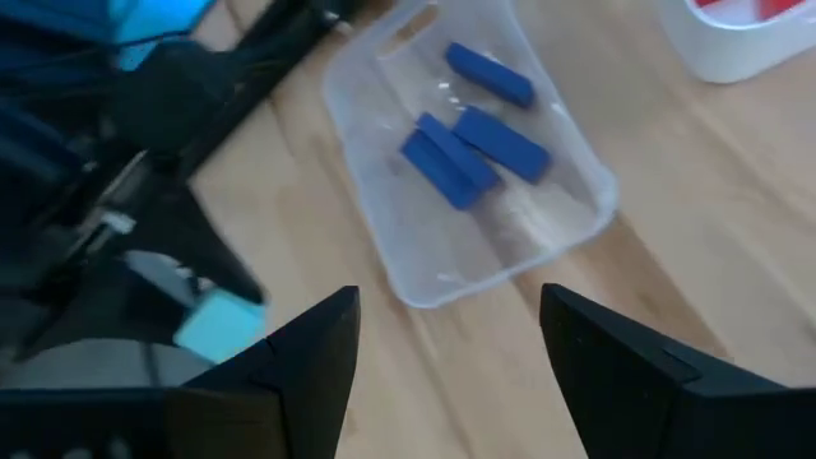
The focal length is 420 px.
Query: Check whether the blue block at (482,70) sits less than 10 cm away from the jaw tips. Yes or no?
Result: no
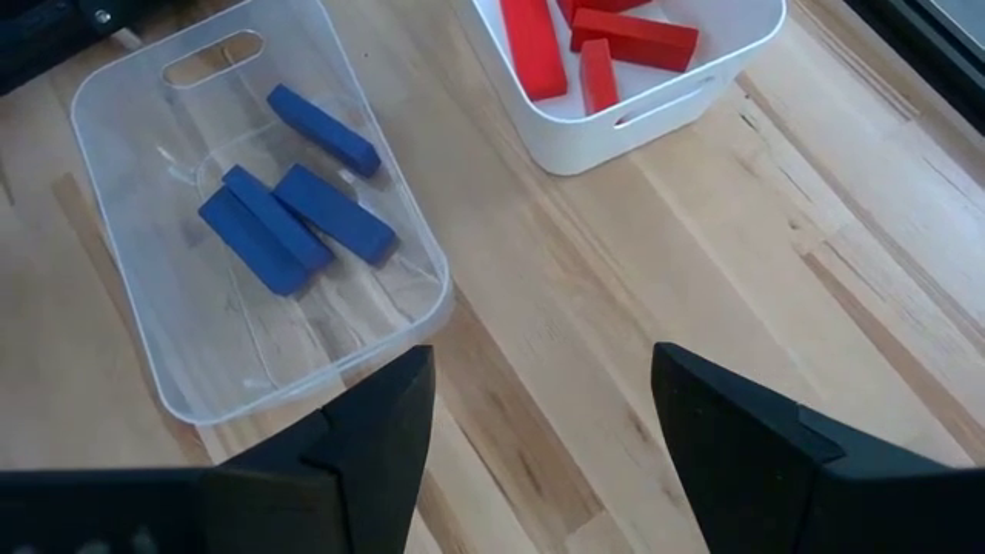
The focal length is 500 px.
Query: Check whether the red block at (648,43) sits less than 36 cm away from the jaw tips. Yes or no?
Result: yes
